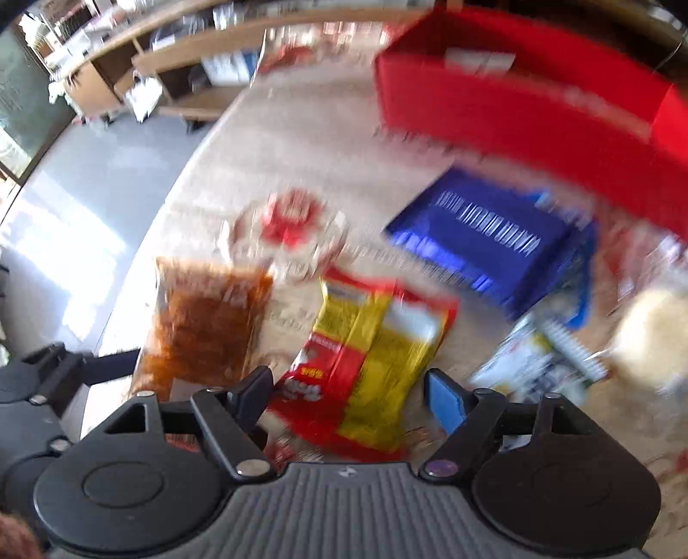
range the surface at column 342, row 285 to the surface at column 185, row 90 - 829mm
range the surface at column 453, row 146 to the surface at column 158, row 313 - 234mm
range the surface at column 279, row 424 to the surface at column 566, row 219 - 201mm
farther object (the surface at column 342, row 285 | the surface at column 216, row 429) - The surface at column 342, row 285
